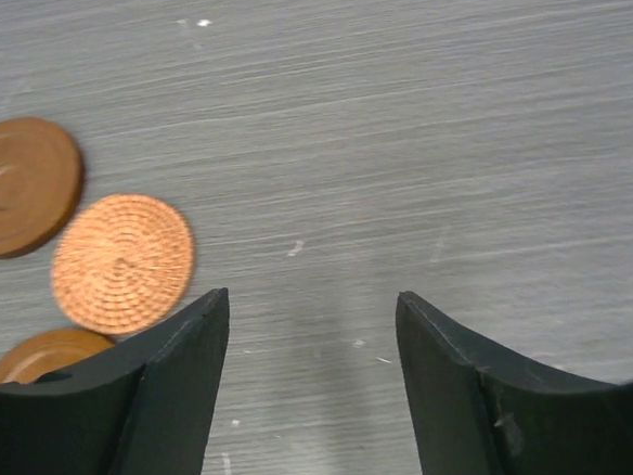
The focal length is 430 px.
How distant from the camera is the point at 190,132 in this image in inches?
12.46

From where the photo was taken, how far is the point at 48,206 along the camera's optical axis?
29.6cm

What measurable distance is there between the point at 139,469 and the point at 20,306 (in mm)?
271

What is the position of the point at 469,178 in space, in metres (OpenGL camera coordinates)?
(0.101, 0.039, -0.282)

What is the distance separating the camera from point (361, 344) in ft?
0.84

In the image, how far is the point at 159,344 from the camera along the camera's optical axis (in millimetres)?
94

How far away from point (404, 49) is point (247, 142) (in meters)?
0.14

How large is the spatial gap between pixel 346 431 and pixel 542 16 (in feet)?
1.05

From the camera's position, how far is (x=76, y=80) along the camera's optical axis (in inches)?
13.55

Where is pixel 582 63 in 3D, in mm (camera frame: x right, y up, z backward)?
(188, 123, -300)

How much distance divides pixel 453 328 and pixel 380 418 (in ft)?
0.52

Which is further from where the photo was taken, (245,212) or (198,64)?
(198,64)

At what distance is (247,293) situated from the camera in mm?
273

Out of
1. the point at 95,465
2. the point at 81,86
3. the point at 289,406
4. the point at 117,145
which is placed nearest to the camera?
the point at 95,465

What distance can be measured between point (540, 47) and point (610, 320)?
19.7cm

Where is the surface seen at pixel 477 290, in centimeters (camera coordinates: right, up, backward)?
(9.8, -3.2, -25.8)

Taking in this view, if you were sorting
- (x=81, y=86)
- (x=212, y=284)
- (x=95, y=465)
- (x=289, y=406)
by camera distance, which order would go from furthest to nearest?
1. (x=81, y=86)
2. (x=212, y=284)
3. (x=289, y=406)
4. (x=95, y=465)

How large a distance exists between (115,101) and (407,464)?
32.7 centimetres

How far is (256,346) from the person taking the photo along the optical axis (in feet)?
0.86

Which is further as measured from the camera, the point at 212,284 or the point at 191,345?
the point at 212,284

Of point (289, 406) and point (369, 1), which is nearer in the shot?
point (289, 406)

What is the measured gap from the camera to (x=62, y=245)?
0.956 feet

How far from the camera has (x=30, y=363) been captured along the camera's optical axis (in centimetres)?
26.1
